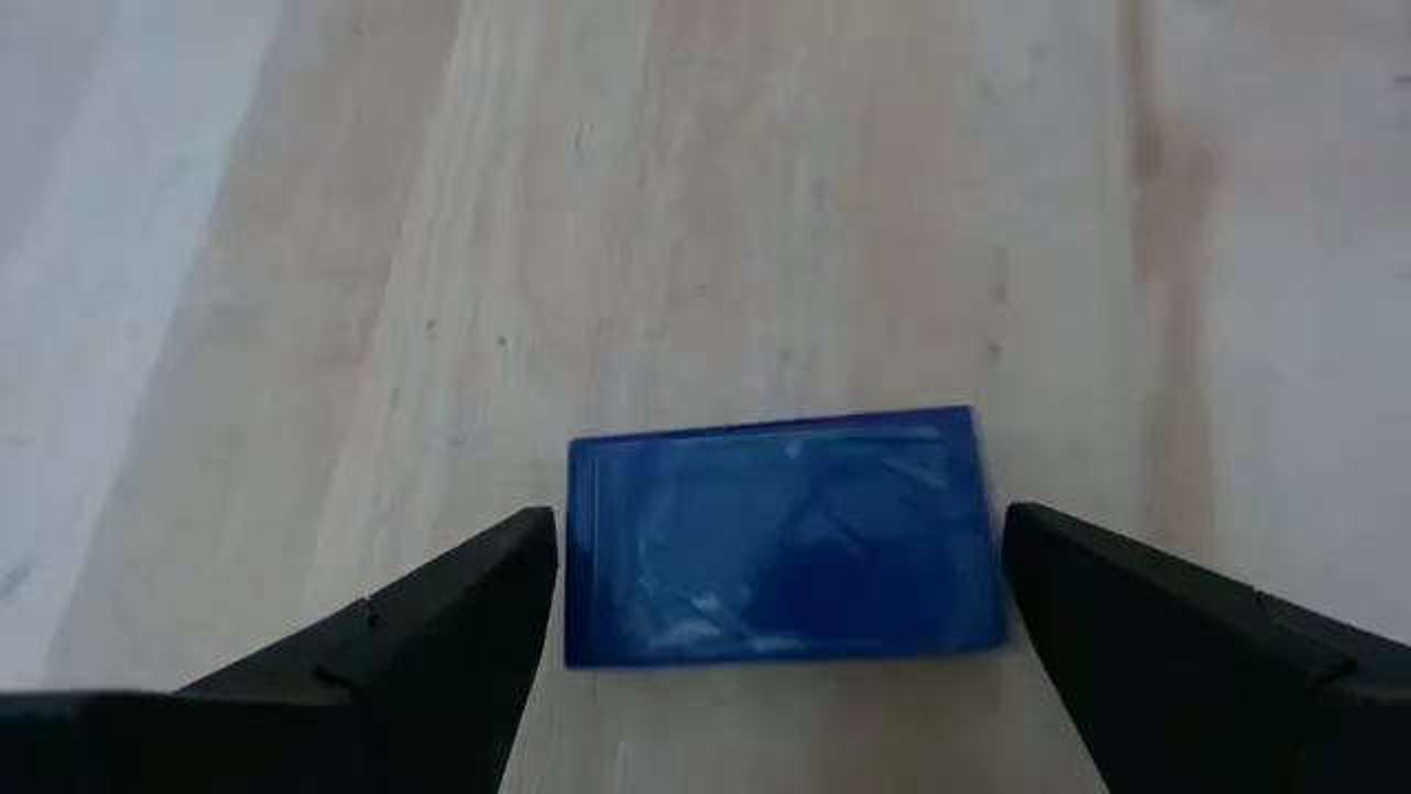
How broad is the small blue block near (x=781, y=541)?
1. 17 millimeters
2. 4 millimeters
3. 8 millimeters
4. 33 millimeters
4
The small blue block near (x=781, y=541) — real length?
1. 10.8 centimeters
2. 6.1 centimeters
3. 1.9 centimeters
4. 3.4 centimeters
2
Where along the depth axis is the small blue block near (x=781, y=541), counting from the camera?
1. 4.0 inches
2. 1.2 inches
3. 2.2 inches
1
